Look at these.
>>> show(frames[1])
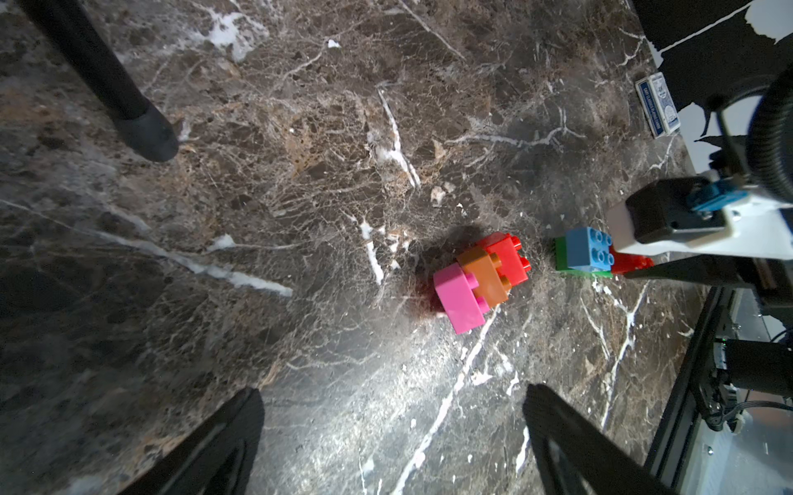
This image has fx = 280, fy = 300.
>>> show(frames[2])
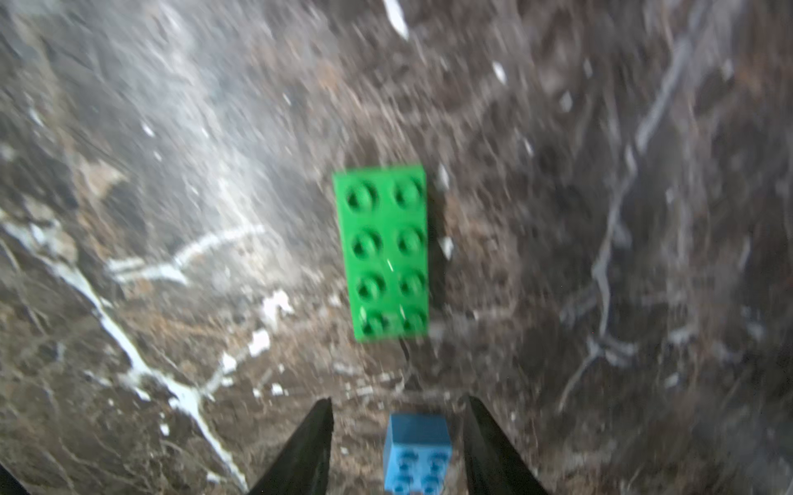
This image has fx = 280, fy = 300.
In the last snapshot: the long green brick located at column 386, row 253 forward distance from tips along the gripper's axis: 0.030m.
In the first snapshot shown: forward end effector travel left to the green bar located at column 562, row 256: 0.163m.
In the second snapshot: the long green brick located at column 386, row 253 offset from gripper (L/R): Left: 0.003m.
